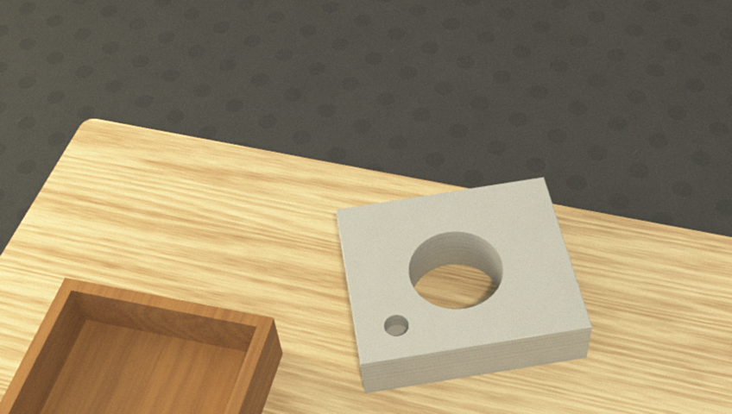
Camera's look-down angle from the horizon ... 52°
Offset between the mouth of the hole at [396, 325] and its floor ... 1.0 cm
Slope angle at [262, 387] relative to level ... 90°
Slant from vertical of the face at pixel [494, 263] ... 0°
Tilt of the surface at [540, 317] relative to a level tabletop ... 0°
